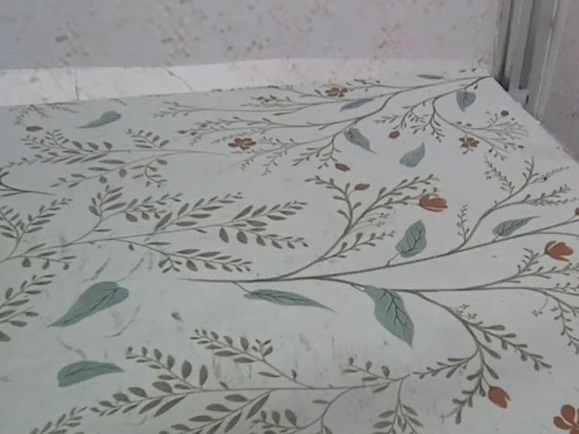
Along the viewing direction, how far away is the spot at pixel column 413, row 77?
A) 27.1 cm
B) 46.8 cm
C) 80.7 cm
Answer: B
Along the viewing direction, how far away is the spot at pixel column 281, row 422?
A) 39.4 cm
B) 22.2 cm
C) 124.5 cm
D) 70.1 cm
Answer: B
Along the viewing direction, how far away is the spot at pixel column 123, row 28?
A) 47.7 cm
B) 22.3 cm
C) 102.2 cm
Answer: A
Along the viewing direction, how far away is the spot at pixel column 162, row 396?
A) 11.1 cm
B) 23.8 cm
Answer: B
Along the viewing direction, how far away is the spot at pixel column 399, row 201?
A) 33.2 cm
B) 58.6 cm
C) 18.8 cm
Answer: A
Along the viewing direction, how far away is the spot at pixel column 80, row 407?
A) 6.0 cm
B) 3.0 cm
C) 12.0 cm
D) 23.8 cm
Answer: D
